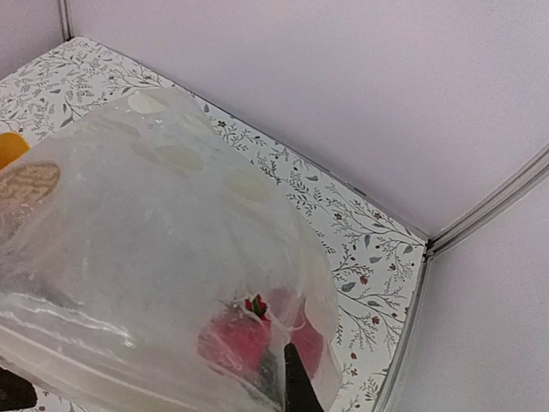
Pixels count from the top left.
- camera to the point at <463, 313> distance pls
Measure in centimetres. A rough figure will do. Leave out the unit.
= 39
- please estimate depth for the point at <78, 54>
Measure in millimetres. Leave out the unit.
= 603
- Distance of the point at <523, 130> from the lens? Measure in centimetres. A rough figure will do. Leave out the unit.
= 34
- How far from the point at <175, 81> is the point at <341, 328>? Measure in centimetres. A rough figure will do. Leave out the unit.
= 63
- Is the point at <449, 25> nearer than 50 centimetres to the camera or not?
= Yes
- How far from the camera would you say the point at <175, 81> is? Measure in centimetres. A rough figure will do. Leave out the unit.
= 63
